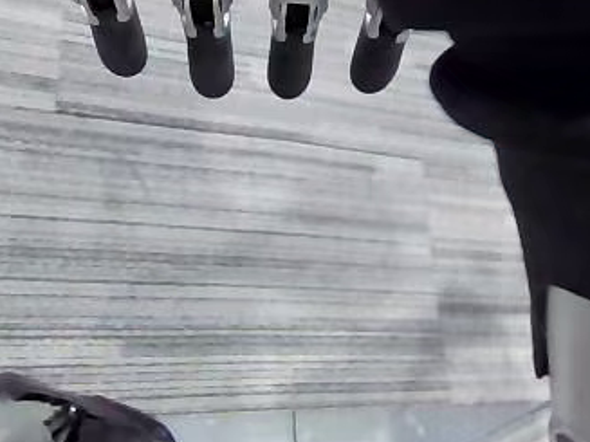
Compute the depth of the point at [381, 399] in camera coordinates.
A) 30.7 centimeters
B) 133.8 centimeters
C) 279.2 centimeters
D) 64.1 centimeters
D
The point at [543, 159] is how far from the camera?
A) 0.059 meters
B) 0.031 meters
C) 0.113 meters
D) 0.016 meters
A
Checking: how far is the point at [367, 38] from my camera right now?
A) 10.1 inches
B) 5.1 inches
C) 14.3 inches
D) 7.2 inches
D
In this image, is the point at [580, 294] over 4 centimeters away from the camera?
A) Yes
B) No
A
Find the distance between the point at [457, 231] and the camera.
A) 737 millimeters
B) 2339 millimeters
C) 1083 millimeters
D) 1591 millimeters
A
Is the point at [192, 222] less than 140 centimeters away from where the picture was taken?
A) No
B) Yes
B
